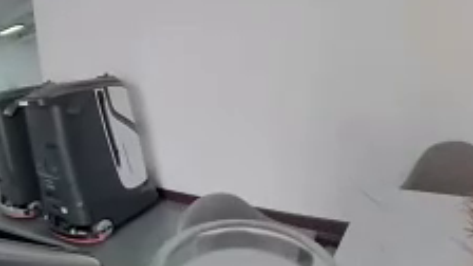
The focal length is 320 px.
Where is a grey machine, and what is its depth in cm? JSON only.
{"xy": [96, 180], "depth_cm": 200.6}
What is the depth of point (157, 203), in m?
2.55
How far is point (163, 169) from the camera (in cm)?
250.4
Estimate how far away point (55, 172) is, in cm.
190.0
